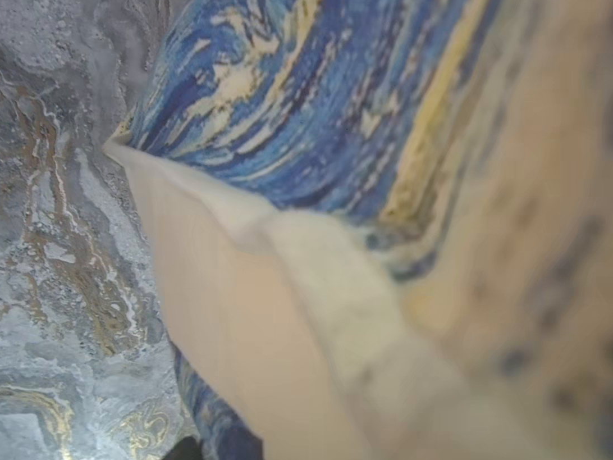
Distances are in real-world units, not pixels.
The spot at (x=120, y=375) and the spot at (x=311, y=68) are 8.6 inches apart.
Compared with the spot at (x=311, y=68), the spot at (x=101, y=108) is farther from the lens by 6.3 inches.
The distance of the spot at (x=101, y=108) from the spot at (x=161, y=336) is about 5.3 inches.
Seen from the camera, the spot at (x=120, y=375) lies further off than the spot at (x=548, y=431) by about 7.5 inches.
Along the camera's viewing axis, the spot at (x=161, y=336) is 9.6 inches out.
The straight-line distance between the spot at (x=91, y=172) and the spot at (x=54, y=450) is 5.8 inches.
